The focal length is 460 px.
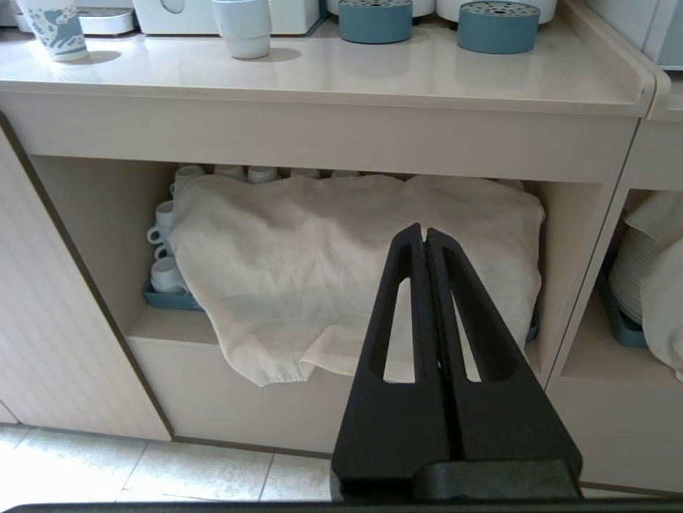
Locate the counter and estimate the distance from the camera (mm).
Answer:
[327, 72], 635 mm

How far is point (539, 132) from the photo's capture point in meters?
0.550

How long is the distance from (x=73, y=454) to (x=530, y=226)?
4.073 ft

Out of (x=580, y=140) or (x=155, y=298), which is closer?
(x=580, y=140)

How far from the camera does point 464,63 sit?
0.644 metres

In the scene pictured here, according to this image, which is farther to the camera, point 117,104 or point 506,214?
point 506,214

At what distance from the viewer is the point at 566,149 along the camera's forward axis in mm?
557

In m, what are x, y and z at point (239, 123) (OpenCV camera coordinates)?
(-0.133, -0.175, 0.624)

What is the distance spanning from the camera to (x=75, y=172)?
831 millimetres

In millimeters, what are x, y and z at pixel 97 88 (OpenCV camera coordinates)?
(-319, -220, 638)

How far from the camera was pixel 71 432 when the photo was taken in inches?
50.63

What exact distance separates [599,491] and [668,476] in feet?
0.498

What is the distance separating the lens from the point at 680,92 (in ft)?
1.749

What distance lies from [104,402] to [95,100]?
2.573 ft

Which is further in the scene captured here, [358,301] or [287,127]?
[358,301]

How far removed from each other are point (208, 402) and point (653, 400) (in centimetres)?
92.4

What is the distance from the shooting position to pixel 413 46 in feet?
2.389

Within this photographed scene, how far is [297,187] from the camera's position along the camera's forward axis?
0.948 metres
